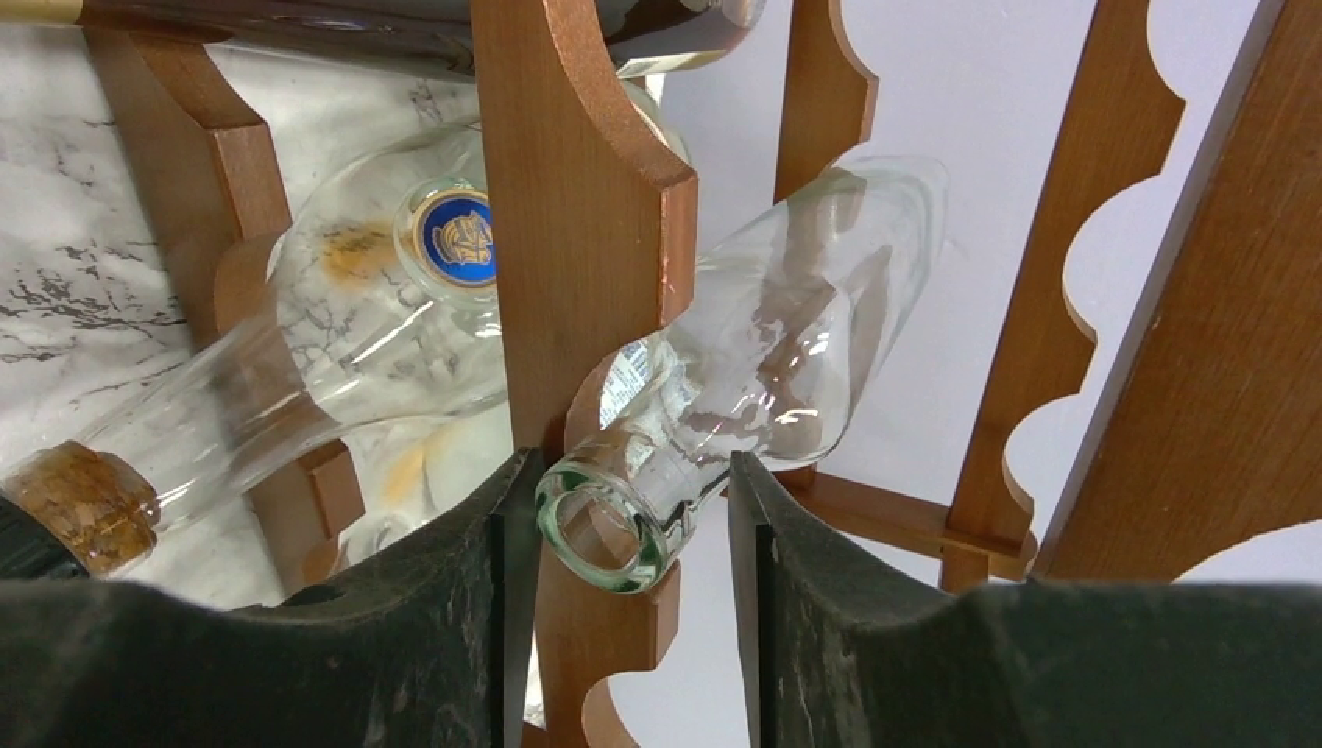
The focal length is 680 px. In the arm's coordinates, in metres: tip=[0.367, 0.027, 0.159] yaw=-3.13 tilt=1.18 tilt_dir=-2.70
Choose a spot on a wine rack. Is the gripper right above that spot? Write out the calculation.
Wine rack: at (577, 187)
Where the gripper would land: (640, 464)
Error right in the image ≈ -0.008 m
Error up in the image ≈ 0.061 m
Image right, in the arm's axes = (cos(yaw), sin(yaw)) = (cos(-3.13), sin(-3.13)) = (-1.000, -0.012)
Image up, in the arm's axes = (-sin(yaw), cos(yaw)) = (0.012, -1.000)
Move = error right * image right + error up * image up = -0.008 * (-1.000, -0.012) + 0.061 * (0.012, -1.000) = (0.009, -0.061) m
Target = tip + move = (0.367, 0.027) + (0.009, -0.061) = (0.376, -0.034) m
Distance to move = sqrt(0.009^2 + (-0.061)^2) = 0.062 m
Lined up (within 0.02 m)? 0.062 >= 0.02, so no
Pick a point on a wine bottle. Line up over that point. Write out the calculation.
Wine bottle: at (749, 351)
Where the gripper would land: (640, 464)
Error right in the image ≈ 0.038 m
Error up in the image ≈ 0.013 m
Image right, in the arm's axes = (cos(yaw), sin(yaw)) = (cos(-3.13), sin(-3.13)) = (-1.000, -0.012)
Image up, in the arm's axes = (-sin(yaw), cos(yaw)) = (0.012, -1.000)
Move = error right * image right + error up * image up = 0.038 * (-1.000, -0.012) + 0.013 * (0.012, -1.000) = (-0.038, -0.013) m
Target = tip + move = (0.367, 0.027) + (-0.038, -0.013) = (0.329, 0.014) m
Distance to move = sqrt((-0.038)^2 + (-0.013)^2) = 0.040 m
Lined up before the move (within 0.02 m)? 0.040 >= 0.02, so no
